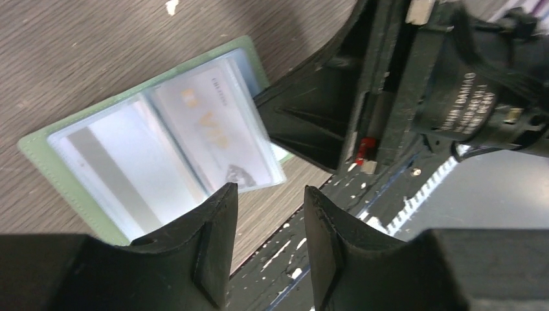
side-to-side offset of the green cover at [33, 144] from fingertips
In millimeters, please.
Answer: Looks like 142 mm left.
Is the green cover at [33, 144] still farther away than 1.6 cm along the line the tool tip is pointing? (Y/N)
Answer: Y.
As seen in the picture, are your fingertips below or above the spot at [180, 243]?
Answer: The fingertips appear above the spot at [180, 243] in the picture.
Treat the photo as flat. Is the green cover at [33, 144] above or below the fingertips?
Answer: The green cover at [33, 144] appears above the fingertips in the photo.
